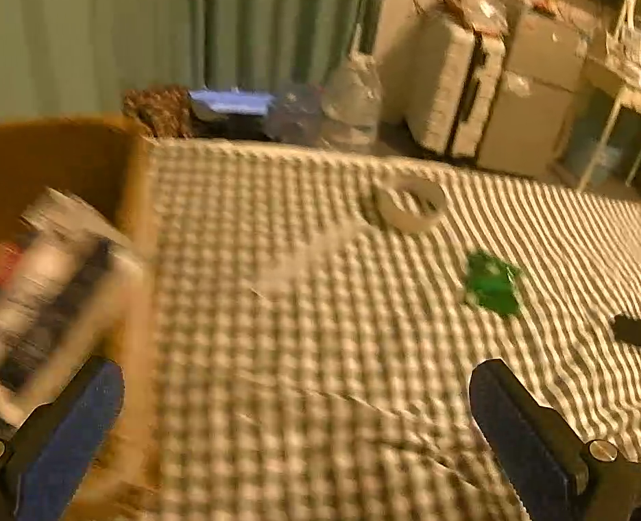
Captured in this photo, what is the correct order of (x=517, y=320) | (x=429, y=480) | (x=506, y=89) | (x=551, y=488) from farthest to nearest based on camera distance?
(x=506, y=89)
(x=517, y=320)
(x=429, y=480)
(x=551, y=488)

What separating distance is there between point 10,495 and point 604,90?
2.24m

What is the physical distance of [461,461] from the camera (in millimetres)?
302

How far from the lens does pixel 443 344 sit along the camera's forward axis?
388 mm

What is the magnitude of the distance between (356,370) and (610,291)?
1.242 ft

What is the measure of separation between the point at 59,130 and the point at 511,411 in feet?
1.23

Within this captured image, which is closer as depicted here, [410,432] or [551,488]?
[551,488]

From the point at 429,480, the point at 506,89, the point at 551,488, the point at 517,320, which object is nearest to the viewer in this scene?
the point at 551,488

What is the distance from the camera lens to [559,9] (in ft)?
5.05

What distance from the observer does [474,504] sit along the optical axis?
274mm

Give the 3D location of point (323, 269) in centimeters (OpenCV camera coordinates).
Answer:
(0.3, 0.9, 44.0)

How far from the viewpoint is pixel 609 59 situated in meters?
1.52

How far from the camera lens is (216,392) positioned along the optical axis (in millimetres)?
321

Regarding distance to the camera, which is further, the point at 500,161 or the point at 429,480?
the point at 500,161

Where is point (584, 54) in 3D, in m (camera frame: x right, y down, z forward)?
(1.263, -0.937, 1.518)

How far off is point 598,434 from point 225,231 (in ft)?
1.49

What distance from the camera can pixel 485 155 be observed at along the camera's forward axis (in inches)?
75.61

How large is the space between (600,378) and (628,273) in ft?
0.76

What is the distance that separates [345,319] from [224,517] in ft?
0.69

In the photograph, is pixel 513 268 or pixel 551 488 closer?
pixel 551 488

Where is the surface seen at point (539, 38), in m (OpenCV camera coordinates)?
(0.989, -0.960, 1.493)

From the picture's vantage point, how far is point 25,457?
63 millimetres

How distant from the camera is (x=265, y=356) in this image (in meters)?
0.35
